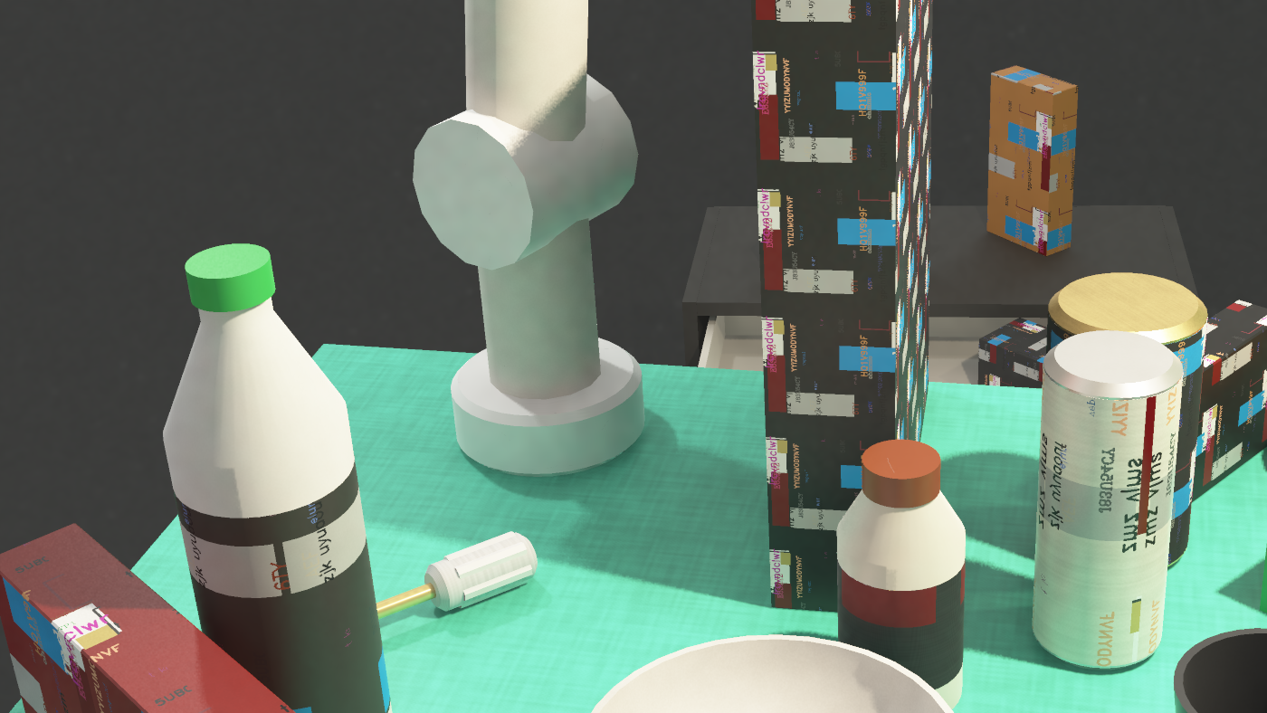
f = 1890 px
(1) What is the distance between the camera and the can @ x=1105, y=497, in m?
Solution: 0.737 m
(2) What is the distance between pixel x=1218, y=465 and the bottle @ x=904, y=566, measured point to point, in m?
Solution: 0.247 m
(3) Tell me whether pixel x=1218, y=465 is closer to the camera than the bottle @ x=904, y=566. True or false?
Solution: False
(4) What's the distance to pixel x=909, y=575 from the camera position, in m?
Solution: 0.723 m
(5) Please identify which of the screwdriver @ x=471, y=575 and pixel x=57, y=165 is nearest the camera.
Solution: The screwdriver @ x=471, y=575
(6) Roughly how far is the screwdriver @ x=471, y=575 from the can @ x=1105, y=497 in the actual scene, in m?
Solution: 0.278 m
(7) How far does the camera sit from pixel x=1214, y=360, in m?
Solution: 0.862 m
